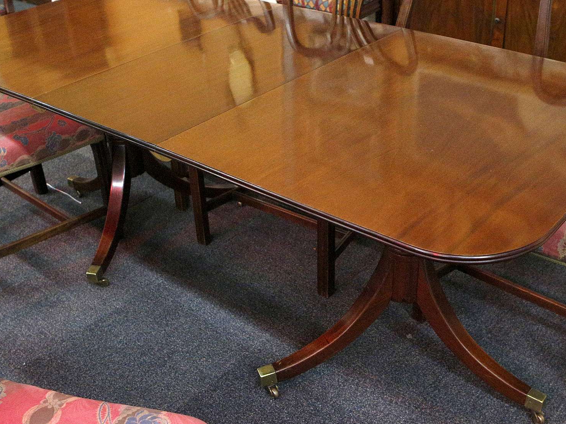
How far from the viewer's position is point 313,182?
4.00ft

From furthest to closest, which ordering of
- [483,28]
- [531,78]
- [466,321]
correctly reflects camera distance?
1. [483,28]
2. [466,321]
3. [531,78]

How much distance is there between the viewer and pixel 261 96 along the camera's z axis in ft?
5.13

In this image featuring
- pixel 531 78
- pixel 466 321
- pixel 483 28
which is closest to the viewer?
pixel 531 78

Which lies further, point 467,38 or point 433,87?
point 467,38

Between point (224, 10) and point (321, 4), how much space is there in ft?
2.83

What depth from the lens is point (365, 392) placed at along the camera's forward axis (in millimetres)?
1675

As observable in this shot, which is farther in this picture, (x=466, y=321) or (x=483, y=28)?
(x=483, y=28)

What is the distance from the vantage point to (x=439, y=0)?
9.75 feet

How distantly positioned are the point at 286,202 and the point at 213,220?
49.8 inches

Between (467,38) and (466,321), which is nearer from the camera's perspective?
(466,321)

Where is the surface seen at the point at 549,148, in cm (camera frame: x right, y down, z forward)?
(51, -12, 128)

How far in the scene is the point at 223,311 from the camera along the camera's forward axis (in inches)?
77.9

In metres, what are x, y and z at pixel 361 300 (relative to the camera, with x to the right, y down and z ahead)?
(0.19, 0.22, 1.65)

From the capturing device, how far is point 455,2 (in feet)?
9.56

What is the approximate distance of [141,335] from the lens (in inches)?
74.9

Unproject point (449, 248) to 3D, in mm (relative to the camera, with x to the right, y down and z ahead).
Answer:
(258, 57, 1032)

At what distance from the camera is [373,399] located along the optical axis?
165cm

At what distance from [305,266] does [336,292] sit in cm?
17

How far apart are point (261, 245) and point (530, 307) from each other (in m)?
0.87

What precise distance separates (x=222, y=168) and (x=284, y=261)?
0.94 m

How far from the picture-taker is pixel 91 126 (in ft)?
4.95

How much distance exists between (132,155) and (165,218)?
0.94ft
